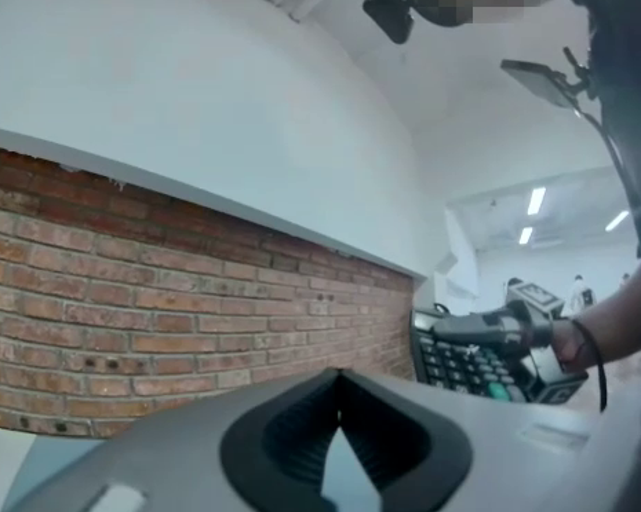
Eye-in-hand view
How far back from the lens is the calculator located at 472,354?

around 19.4 cm

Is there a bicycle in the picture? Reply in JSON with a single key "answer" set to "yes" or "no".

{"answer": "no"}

Along the viewing direction, how far away is the surface at 284,212?

around 65.3 cm

Depth difference? the surface at 463,142 vs. the surface at 520,161.

around 41.7 cm

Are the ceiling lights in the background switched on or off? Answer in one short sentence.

The ceiling lights are switched on.

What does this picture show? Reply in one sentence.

A tilted, wide-angle view from a gripper shows its dark jaws over a pale grey surface, with a brick-patterned wall on the left and a person's arm beside a device with dark keys on the right.

